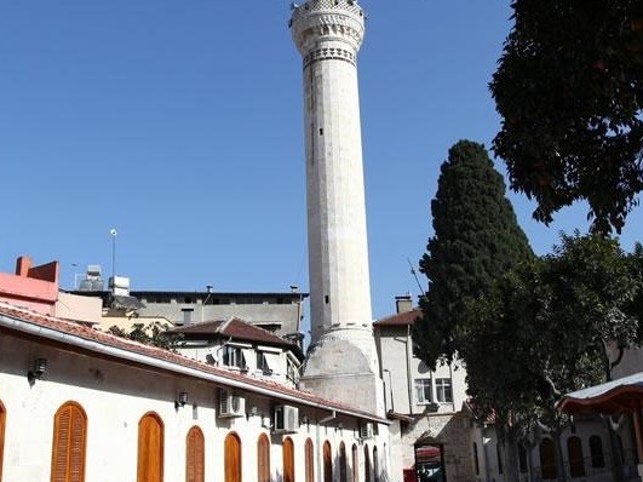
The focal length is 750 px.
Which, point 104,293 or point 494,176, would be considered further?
point 104,293

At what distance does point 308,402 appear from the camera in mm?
20038

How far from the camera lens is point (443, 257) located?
34.1 metres

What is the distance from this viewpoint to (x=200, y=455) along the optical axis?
578 inches

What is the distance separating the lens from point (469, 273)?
108 ft

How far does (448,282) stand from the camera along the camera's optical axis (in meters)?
33.4

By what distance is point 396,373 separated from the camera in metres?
43.7

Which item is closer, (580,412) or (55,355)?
(55,355)

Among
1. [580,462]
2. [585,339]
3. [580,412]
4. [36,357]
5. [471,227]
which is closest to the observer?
[36,357]

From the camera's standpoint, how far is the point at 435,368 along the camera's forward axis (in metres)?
35.8

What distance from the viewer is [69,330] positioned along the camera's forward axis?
9999 millimetres

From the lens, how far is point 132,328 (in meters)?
43.0

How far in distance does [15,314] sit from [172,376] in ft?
16.6

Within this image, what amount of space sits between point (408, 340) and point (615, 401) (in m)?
31.6

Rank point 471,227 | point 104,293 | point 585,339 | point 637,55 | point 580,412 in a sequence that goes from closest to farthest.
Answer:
point 637,55 < point 580,412 < point 585,339 < point 471,227 < point 104,293

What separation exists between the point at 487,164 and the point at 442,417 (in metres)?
14.9

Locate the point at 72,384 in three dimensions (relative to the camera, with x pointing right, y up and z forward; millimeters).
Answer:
(-3498, -2018, 10861)

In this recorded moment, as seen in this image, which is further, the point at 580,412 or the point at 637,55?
the point at 580,412

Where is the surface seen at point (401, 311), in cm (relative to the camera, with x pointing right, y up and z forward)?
(524, -454, 4840)

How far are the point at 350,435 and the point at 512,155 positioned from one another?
21871 millimetres

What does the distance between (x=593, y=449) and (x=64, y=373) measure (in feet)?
118

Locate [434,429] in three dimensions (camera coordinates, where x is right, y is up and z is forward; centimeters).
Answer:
(633, -1042, 4179)

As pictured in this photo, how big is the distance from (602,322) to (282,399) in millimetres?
7785
